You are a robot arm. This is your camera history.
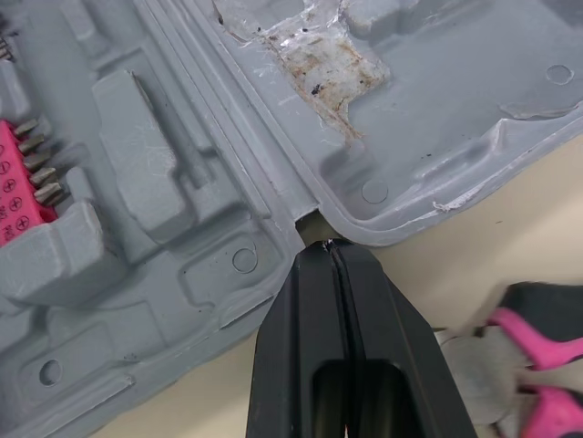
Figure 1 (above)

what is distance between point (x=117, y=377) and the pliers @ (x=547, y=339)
Close to 120 millimetres.

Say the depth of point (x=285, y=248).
Roughly 93 millimetres.

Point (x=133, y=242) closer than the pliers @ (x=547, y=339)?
no

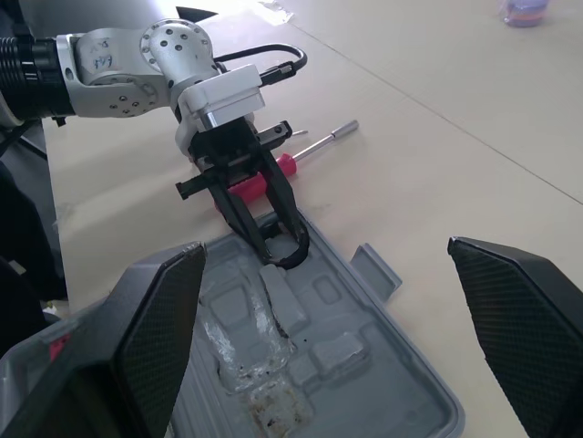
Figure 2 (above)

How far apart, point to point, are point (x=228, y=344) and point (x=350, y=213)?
They're about 157 millimetres apart.

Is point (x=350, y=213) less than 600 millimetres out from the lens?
yes

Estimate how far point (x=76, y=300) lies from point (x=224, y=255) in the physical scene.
About 136 millimetres, straight-line.

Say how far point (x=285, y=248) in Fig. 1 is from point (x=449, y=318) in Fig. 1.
approx 58 millimetres

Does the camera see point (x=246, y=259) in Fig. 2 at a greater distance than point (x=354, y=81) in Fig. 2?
no

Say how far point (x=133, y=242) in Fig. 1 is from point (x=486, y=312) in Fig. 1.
115 millimetres

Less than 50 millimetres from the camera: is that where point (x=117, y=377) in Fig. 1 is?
no

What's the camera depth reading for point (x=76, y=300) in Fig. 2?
Looks like 309 millimetres.

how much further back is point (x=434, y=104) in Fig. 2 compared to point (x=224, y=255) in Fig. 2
Depth difference is 120 millimetres.

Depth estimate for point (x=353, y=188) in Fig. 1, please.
Estimated at 112 millimetres.

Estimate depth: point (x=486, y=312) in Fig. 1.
Somewhere near 110 millimetres.

